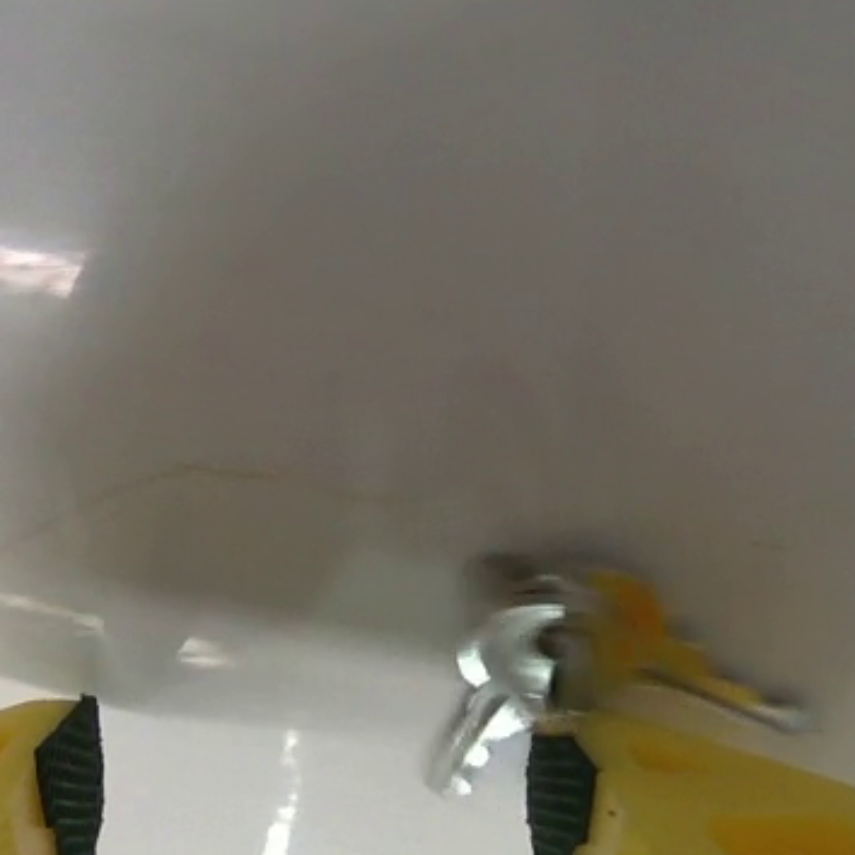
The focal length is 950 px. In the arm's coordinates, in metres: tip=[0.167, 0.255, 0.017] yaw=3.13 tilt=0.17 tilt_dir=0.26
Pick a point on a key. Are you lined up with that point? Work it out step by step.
Key: pixel (549, 662)
Where the gripper would land: (320, 721)
Gap right in the image: about 0.022 m
Gap up in the image: about 0.012 m
Image right, in the arm's axes = (cos(yaw), sin(yaw)) = (cos(3.13), sin(3.13)) = (-1.000, 0.012)
Image up, in the arm's axes = (-sin(yaw), cos(yaw)) = (-0.012, -1.000)
Move = gap right * image right + gap up * image up = 0.022 * (-1.000, 0.012) + 0.012 * (-0.012, -1.000) = (-0.022, -0.012) m
New position = tip + move = (0.167, 0.255) + (-0.022, -0.012) = (0.145, 0.243) m
Distance to move = sqrt((-0.022)^2 + (-0.012)^2) = 0.025 m
Lined up (within 0.02 m)? 0.025 >= 0.02, so no
